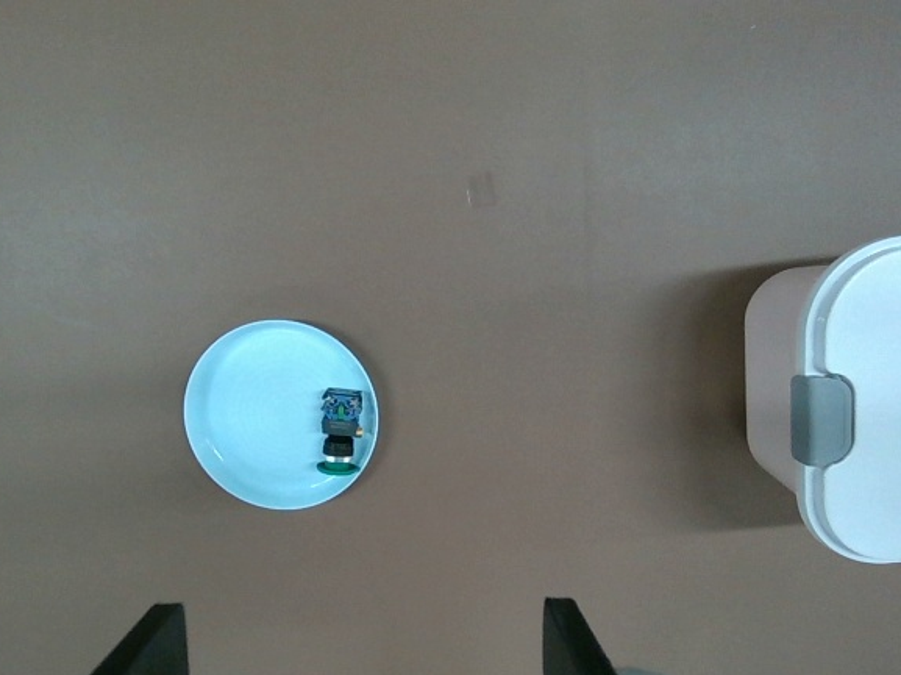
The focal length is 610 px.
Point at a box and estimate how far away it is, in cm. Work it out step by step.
Position in the image: (839, 424)
Edges: (822, 266), (822, 542)
Span in pixels = 542 - 266 = 276 px
True span ≈ 20.1 cm
Depth = focal length · true span / span in pixels = 610 · 20.1 / 276 = 44.4 cm
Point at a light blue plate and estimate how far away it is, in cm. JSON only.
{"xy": [253, 424], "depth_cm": 58.2}
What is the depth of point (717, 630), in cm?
61.2
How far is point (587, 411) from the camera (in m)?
0.575
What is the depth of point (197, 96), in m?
0.533
